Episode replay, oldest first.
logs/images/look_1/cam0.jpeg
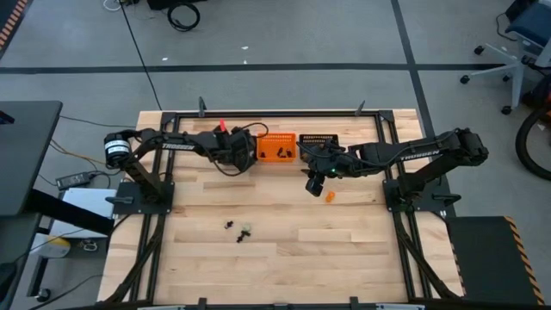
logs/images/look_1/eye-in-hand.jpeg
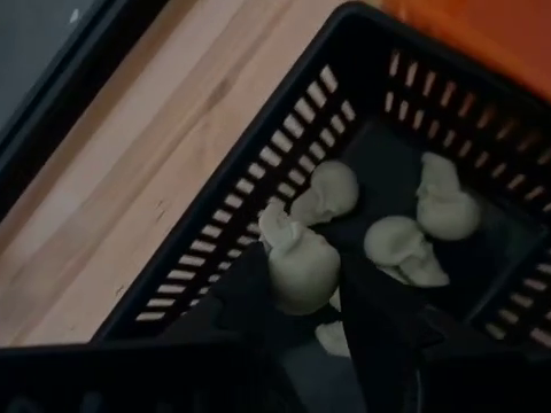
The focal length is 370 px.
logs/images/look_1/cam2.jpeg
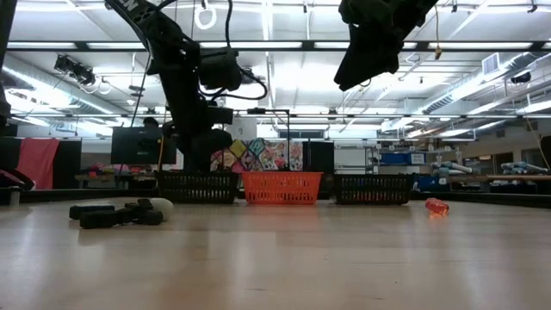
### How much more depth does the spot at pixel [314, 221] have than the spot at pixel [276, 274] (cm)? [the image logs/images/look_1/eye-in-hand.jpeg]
6.3

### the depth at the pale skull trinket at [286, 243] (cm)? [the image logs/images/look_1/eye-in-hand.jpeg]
10.7

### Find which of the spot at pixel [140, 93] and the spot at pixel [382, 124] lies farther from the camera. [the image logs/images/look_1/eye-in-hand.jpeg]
spot at pixel [140, 93]

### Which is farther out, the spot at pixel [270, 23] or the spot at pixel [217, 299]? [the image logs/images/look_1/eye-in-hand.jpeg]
spot at pixel [270, 23]

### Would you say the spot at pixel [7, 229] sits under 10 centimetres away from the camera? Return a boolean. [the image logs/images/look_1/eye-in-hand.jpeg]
False

